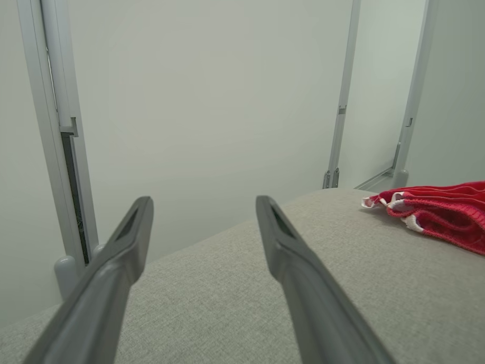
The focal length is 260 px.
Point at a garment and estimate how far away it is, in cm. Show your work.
Pixel: (453, 216)
Edges: (443, 240), (463, 183)
Size in pixels = sqrt((463 - 443)^2 + (240 - 183)^2) = 60 px
True size ≈ 7.4 cm
Distance = focal length * true size / size in pixels = 260 * 7.4 / 60 = 32.1 cm
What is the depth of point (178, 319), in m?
0.209
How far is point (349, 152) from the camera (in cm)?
121.5
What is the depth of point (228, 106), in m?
0.679
